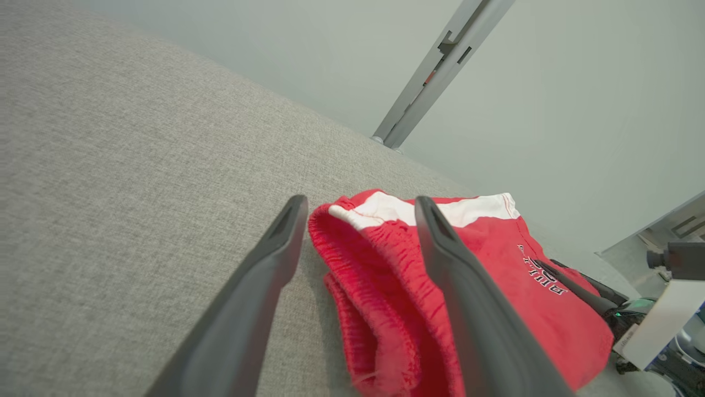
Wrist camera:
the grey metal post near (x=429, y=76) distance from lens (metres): 0.56
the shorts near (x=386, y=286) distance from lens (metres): 0.14
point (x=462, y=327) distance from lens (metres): 0.07
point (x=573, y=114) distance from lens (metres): 0.61
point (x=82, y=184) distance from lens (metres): 0.12
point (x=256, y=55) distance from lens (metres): 0.52
